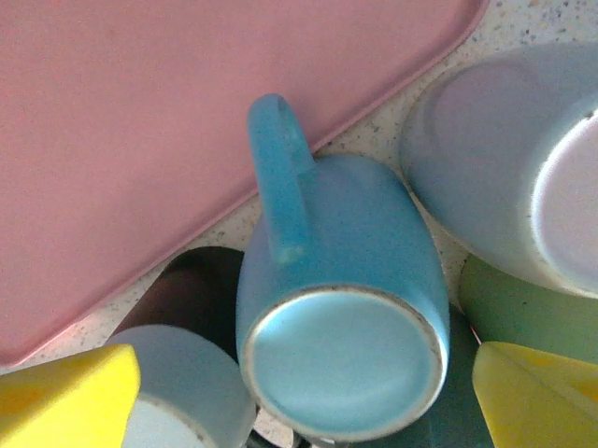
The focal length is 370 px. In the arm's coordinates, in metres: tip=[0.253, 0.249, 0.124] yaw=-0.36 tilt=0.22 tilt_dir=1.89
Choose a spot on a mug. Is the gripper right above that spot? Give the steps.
Mug: pixel (343, 303)
Going straight down, the gripper lands at: (309, 345)
Gap right in the picture ≈ 0.009 m
Gap up in the picture ≈ 0.013 m
Picture right, in the arm's axes = (cos(yaw), sin(yaw)) = (cos(-0.36), sin(-0.36)) = (0.936, -0.352)
Picture up, in the arm's axes = (-sin(yaw), cos(yaw)) = (0.352, 0.936)
Move = gap right · picture right + gap up · picture up = 0.009 · (0.936, -0.352) + 0.013 · (0.352, 0.936) = (0.013, 0.009) m
Goal = tip + move = (0.253, 0.249) + (0.013, 0.009) = (0.266, 0.258) m
Distance to move = √(0.013² + 0.009²) = 0.016 m
Lined up (within 0.02 m)? 0.016 < 0.02, so yes
